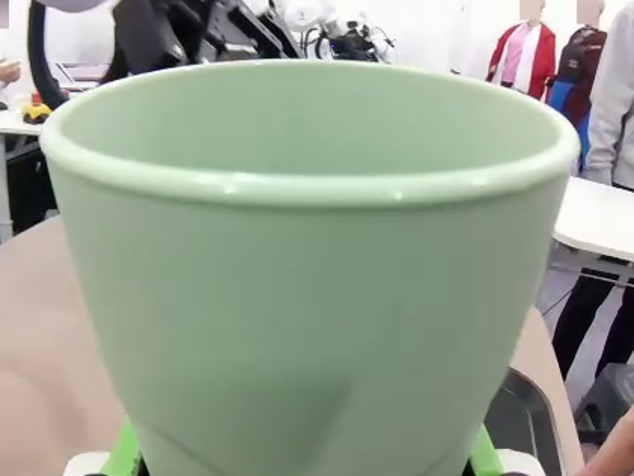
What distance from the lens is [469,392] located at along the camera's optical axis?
74 millimetres

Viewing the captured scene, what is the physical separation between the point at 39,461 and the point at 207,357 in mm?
298

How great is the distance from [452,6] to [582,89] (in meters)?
1.26

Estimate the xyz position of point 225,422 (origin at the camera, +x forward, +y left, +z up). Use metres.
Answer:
(0.068, 0.012, -0.024)

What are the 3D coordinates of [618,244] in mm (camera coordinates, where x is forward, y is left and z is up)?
(866, -533, -6)

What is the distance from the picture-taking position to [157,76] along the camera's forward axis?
104 millimetres

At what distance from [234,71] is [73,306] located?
40.7 centimetres

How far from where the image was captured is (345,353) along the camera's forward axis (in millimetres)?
60

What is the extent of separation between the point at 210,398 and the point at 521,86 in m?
3.96

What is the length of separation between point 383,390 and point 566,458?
1.155 feet

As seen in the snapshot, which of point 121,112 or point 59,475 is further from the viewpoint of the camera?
point 59,475

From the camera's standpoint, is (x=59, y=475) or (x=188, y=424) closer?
(x=188, y=424)

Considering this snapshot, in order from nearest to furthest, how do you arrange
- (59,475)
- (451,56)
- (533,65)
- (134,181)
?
(134,181) < (59,475) < (533,65) < (451,56)

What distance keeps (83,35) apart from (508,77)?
2.98 m

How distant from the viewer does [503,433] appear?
365 millimetres

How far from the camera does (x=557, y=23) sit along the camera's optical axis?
143.13 inches

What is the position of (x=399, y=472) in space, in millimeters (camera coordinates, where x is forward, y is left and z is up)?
(76, -13, -35)

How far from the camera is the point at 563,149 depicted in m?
0.07

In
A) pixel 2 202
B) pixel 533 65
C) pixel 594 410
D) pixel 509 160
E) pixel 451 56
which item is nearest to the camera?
pixel 509 160

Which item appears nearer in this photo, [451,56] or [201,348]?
[201,348]

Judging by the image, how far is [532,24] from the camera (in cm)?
360.3

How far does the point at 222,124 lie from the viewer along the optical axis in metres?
0.12

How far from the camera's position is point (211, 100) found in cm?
11.5
